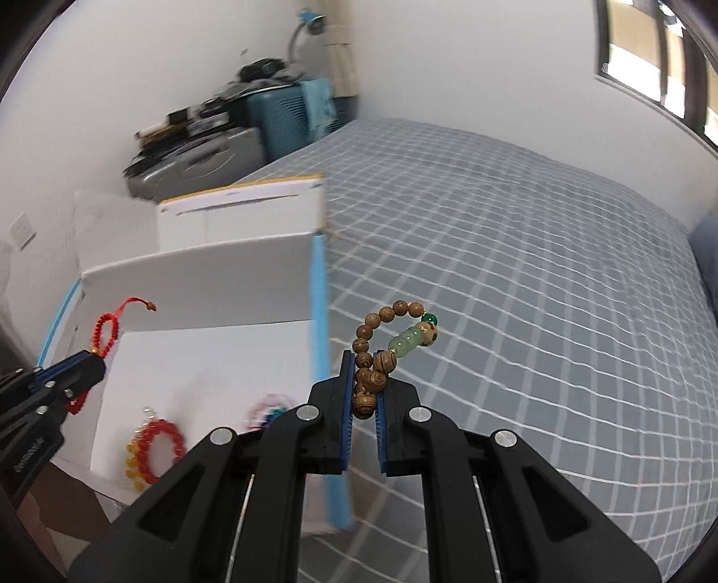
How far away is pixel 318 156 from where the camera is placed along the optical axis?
80.9cm

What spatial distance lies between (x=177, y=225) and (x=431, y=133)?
0.867 meters

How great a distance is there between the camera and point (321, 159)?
79.3 centimetres

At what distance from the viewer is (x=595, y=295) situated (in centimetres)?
36.3

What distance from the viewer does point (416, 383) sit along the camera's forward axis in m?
0.265

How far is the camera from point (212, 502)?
0.124 ft

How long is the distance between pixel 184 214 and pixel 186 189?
0.297 metres

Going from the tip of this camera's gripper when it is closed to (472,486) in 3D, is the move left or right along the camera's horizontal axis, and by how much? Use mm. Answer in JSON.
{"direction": "right", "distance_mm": 21}

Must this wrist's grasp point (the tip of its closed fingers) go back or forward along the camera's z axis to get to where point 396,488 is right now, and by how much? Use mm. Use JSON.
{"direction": "forward", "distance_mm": 62}

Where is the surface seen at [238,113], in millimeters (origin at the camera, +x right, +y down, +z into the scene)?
(-451, -629, 745)

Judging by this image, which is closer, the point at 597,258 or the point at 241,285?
the point at 241,285

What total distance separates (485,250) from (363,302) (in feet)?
0.816

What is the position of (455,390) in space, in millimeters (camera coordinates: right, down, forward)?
(90, 100, 258)

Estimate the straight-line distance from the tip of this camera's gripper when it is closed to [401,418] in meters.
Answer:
0.057

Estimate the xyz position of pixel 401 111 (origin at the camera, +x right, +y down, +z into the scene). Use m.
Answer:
(0.145, -0.762, 0.979)

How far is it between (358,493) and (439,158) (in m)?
0.853

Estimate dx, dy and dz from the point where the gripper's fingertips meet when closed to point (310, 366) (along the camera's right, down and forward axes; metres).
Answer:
(-0.060, 0.041, 0.151)

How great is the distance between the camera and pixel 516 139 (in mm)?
805

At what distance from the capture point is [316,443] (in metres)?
0.065

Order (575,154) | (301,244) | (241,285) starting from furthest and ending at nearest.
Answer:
(575,154) > (241,285) > (301,244)

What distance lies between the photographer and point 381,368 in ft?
0.349

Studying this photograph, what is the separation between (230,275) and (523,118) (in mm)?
1052

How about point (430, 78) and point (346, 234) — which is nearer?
point (346, 234)

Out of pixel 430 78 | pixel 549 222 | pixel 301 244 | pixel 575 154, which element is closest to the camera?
pixel 301 244

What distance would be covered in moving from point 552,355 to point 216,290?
0.406 m

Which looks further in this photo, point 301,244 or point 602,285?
point 602,285

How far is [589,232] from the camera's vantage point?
20.04 inches
